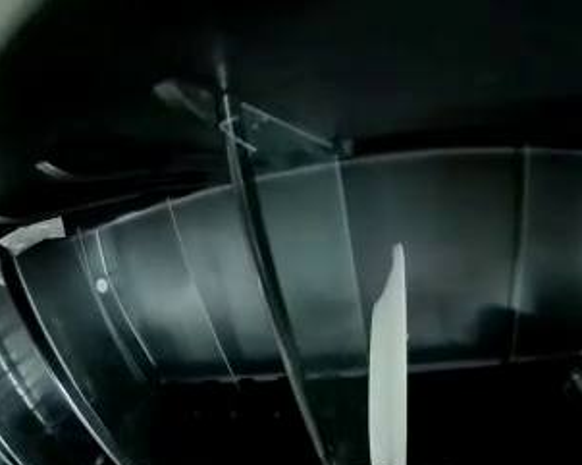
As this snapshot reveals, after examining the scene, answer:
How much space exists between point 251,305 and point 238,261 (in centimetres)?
6.5

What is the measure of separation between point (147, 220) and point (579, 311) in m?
0.621

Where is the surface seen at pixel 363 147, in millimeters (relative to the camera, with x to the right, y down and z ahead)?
(72, -93, 318)

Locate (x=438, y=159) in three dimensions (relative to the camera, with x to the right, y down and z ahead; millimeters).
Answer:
(152, -88, 301)

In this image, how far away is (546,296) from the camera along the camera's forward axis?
27.0cm

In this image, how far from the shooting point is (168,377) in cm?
50.7

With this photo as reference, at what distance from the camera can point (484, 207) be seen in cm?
28.9

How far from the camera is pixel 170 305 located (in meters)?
0.466

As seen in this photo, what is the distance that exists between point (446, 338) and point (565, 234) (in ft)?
0.685

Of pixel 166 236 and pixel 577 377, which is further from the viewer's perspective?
pixel 166 236

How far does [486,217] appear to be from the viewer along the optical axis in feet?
0.951

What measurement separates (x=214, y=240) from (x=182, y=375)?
26.3cm

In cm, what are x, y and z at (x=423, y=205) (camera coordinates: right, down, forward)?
(14.4, -3.7, 31.5)

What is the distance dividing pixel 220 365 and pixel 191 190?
27.2 centimetres

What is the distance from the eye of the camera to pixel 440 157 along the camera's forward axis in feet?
0.980

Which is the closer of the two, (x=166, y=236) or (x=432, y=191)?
(x=432, y=191)

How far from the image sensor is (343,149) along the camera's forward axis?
31.4cm

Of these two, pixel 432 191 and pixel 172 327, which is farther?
pixel 172 327

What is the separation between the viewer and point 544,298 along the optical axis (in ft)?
0.891

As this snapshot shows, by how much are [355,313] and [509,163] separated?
0.862 ft

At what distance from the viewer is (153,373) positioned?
51.0 centimetres
